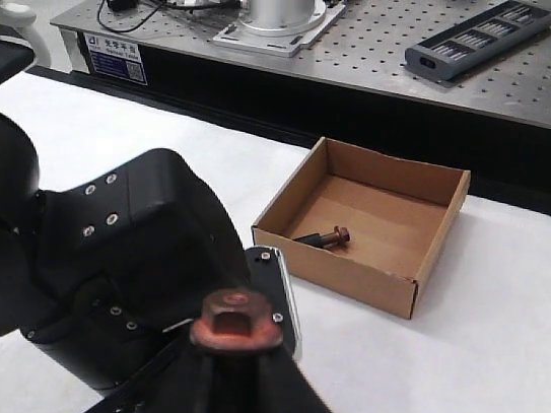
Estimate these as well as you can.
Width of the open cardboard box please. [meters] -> 0.15
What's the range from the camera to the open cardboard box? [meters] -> 0.42
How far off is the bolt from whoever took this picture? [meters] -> 0.10
